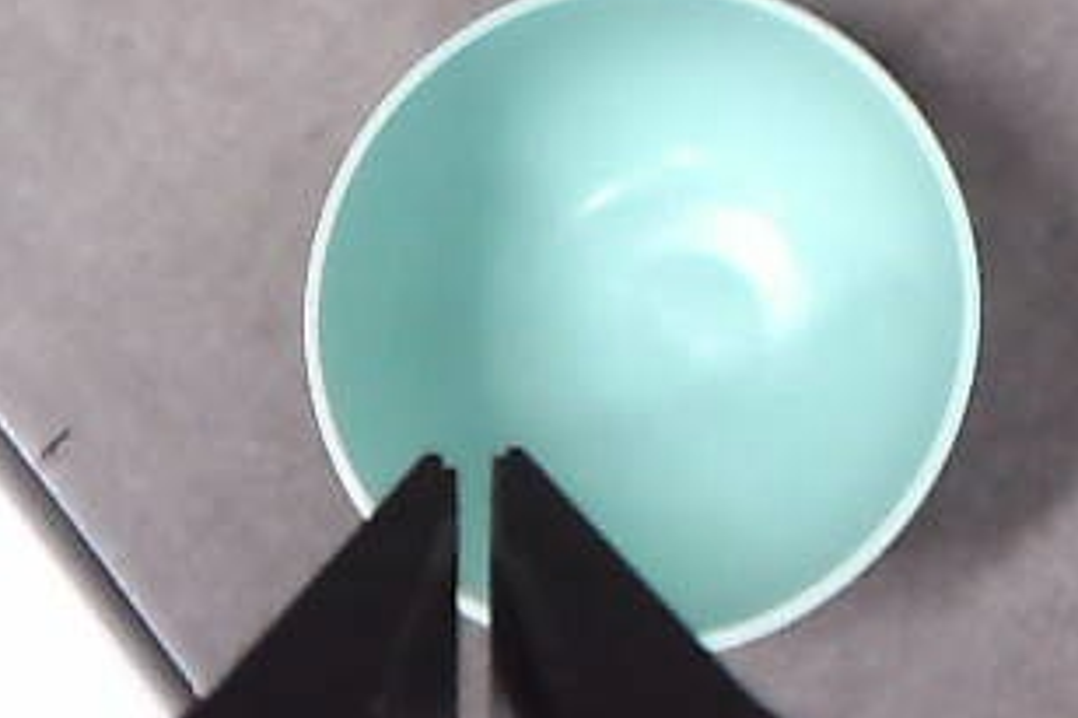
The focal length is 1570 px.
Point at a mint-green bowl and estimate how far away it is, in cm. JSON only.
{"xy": [642, 239], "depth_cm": 33.5}
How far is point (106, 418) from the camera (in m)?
0.360
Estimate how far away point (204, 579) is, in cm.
34.3
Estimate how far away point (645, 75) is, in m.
0.321
